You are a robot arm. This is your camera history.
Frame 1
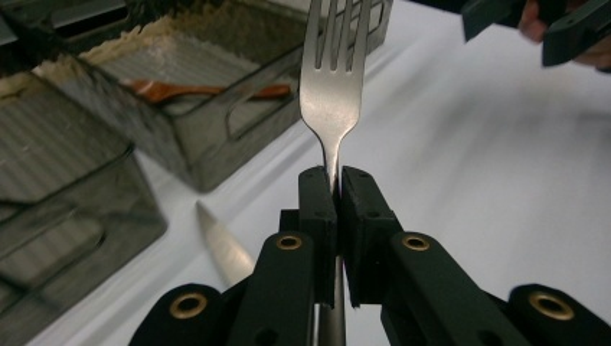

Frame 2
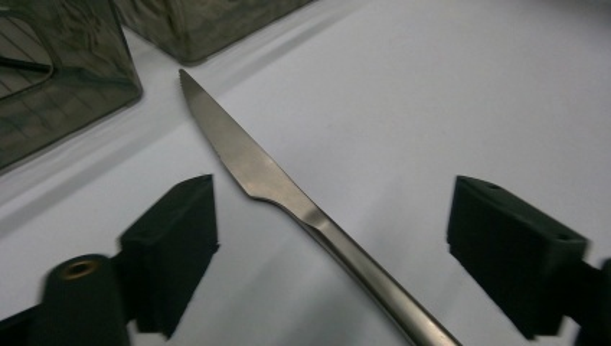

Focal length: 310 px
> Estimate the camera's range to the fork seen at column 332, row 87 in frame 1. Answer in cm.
12.8cm
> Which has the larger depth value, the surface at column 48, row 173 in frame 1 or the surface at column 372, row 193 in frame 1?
The surface at column 48, row 173 in frame 1
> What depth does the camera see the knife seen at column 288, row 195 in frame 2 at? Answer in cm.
14.9cm
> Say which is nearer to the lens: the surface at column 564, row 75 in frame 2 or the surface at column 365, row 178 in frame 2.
The surface at column 365, row 178 in frame 2
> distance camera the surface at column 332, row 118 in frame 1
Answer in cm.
12.2cm
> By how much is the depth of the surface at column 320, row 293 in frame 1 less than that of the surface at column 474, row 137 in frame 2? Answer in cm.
11.0cm
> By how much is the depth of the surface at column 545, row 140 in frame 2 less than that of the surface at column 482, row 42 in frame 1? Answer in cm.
22.2cm
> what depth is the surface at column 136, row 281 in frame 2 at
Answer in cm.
6.3cm
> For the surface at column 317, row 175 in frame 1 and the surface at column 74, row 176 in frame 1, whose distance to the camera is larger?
The surface at column 74, row 176 in frame 1
